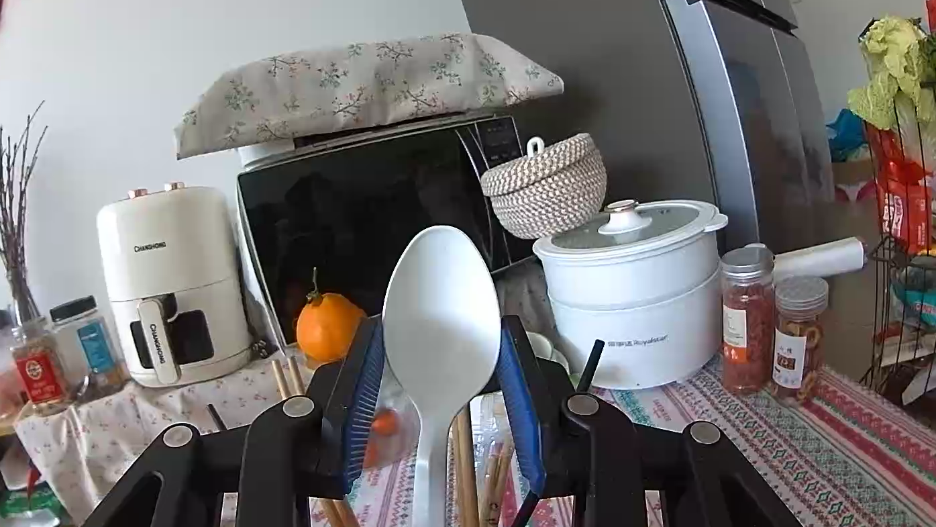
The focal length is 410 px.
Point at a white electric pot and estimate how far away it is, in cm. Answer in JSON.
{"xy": [631, 278], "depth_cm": 37.5}
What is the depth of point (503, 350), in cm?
11.1
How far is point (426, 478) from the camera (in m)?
0.099
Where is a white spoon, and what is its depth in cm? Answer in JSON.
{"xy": [441, 306], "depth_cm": 12.0}
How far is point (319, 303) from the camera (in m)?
0.418
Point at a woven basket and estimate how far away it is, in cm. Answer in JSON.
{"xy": [541, 194], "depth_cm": 48.9}
